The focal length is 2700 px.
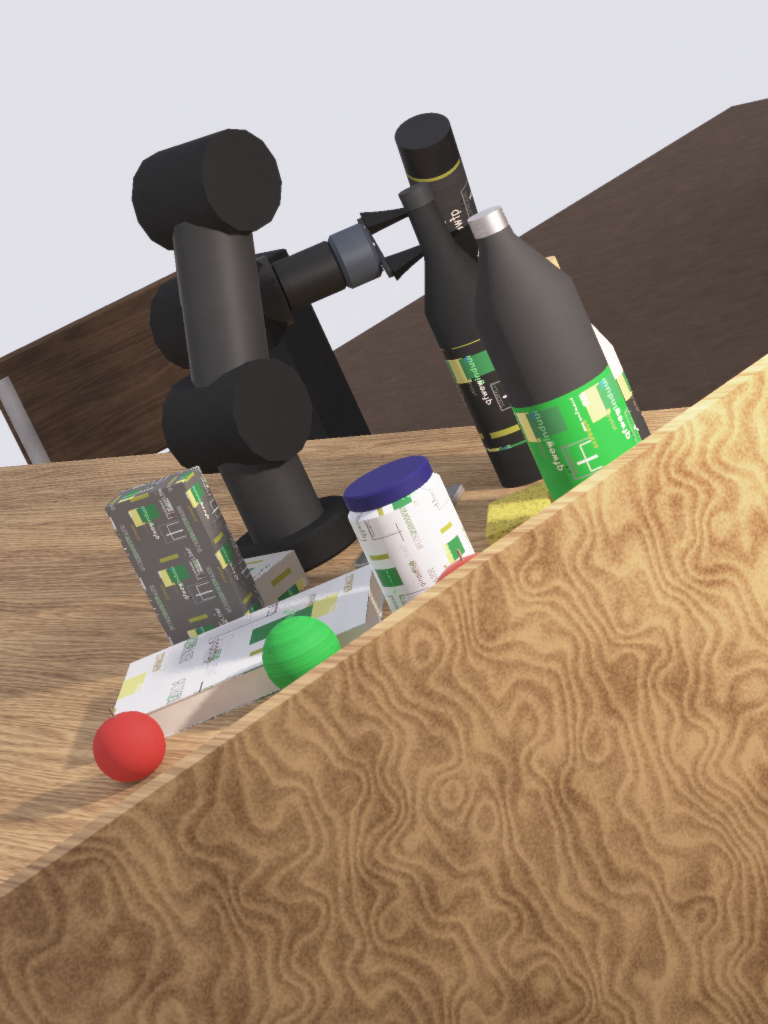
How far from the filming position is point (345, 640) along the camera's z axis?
230.9cm

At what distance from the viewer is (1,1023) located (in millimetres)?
1532

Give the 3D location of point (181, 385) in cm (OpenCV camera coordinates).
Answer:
(-20.0, -12.5, 266.4)

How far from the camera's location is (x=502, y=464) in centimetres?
259.2

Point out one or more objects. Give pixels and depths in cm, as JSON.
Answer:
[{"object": "bottle", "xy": [547, 358], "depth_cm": 218.7}, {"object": "ball", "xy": [297, 648], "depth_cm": 224.2}]

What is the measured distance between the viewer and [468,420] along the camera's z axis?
6273 mm

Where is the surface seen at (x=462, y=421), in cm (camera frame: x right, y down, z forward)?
(18.3, -21.1, 628.8)

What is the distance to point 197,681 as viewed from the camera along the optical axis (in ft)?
7.72

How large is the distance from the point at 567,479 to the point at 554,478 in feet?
0.04

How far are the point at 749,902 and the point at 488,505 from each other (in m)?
0.71

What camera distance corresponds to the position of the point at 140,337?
435.3 centimetres

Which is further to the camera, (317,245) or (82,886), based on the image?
(317,245)

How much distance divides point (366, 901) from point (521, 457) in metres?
0.96

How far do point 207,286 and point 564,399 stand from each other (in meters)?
0.55

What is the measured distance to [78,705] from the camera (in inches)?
100.27

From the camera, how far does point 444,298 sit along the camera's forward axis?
254.3cm

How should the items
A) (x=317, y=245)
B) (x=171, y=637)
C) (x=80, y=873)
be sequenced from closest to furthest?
(x=80, y=873), (x=171, y=637), (x=317, y=245)

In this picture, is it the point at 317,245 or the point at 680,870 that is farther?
the point at 317,245
